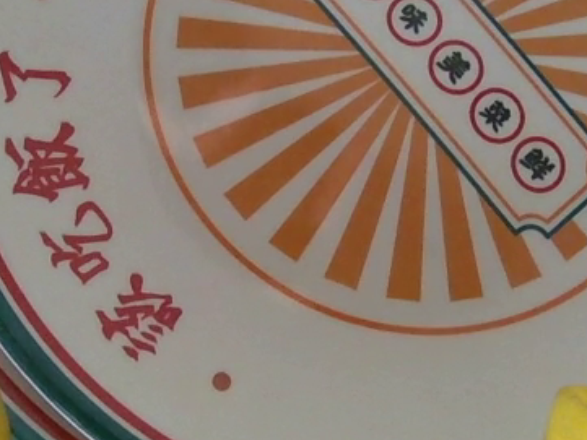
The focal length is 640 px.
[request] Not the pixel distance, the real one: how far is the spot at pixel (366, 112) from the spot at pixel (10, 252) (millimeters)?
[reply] 71 mm
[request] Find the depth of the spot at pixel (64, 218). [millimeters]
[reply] 112 mm
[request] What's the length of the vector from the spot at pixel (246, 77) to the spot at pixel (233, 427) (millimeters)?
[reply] 65 mm
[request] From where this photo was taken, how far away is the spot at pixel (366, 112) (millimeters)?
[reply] 126 mm
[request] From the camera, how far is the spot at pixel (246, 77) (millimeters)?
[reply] 124 mm
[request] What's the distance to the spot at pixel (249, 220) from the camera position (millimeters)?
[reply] 121 mm
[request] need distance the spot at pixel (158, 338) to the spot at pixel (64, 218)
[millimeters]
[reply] 27 mm
